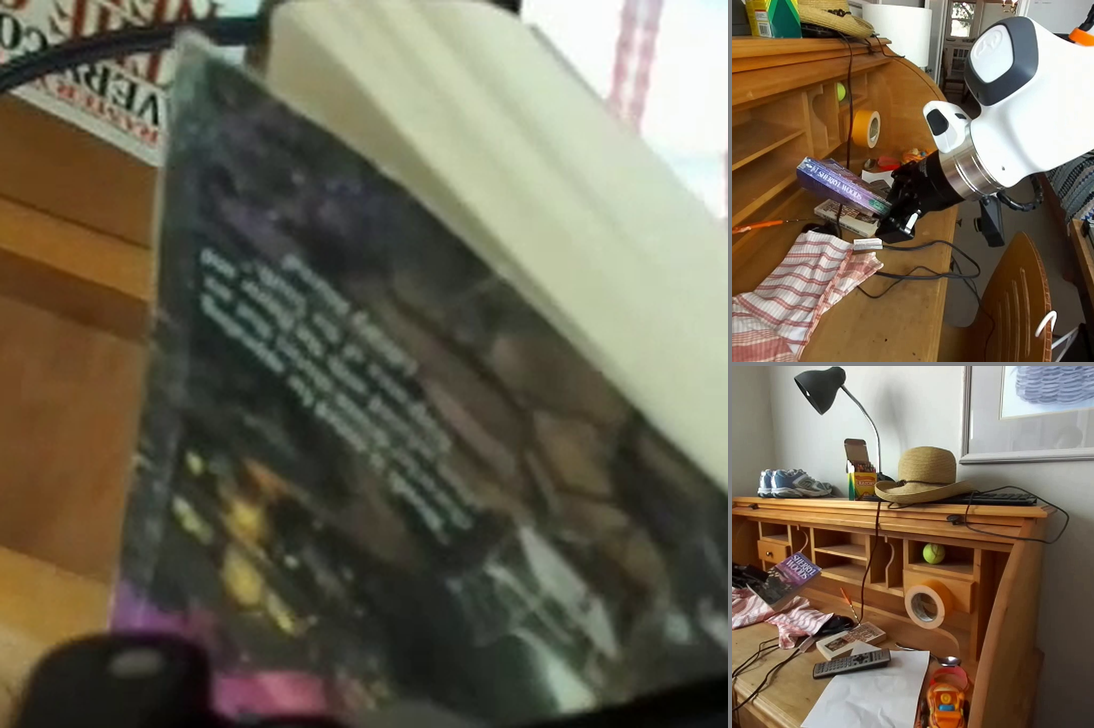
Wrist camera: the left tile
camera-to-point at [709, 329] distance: 15 cm.
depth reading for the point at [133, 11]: 41 cm.
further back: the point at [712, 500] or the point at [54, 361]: The point at [54, 361].
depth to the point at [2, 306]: 59 cm.
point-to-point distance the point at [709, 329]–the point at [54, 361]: 45 cm.
